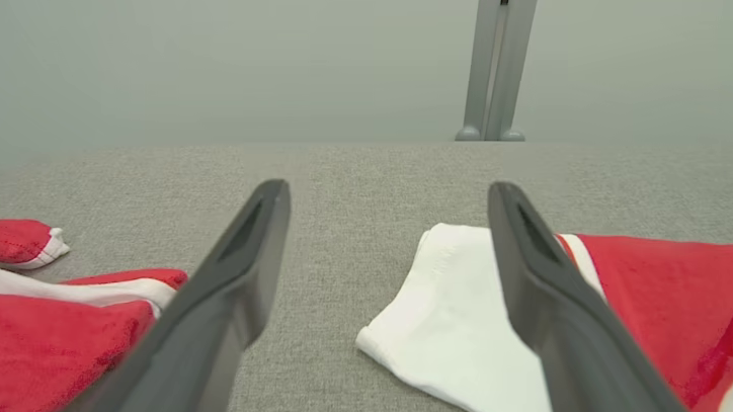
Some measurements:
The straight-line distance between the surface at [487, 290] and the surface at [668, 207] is 7.6 in.
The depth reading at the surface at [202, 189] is 14.9 in.
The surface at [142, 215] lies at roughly 13.8 in from the camera.
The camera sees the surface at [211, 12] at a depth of 25.9 in.
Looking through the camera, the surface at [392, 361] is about 9.5 in away.
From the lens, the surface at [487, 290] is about 10.5 in away.
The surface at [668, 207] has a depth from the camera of 14.3 in.
